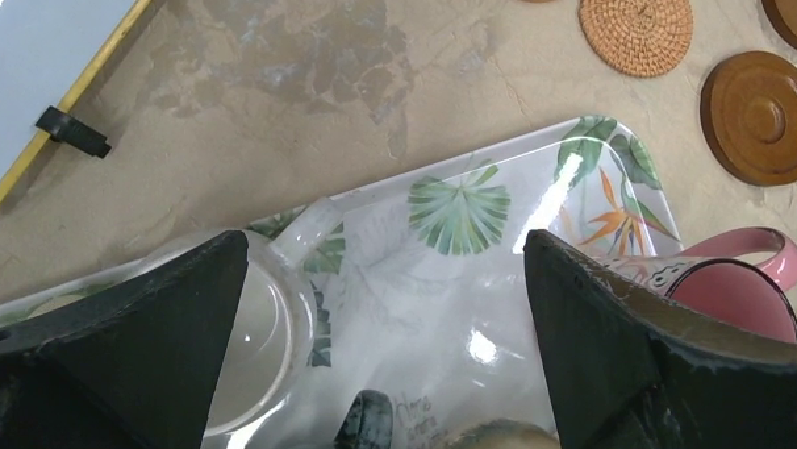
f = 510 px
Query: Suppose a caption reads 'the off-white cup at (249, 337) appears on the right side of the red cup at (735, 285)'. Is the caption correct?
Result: No.
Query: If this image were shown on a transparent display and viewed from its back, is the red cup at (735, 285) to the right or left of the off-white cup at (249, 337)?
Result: Left.
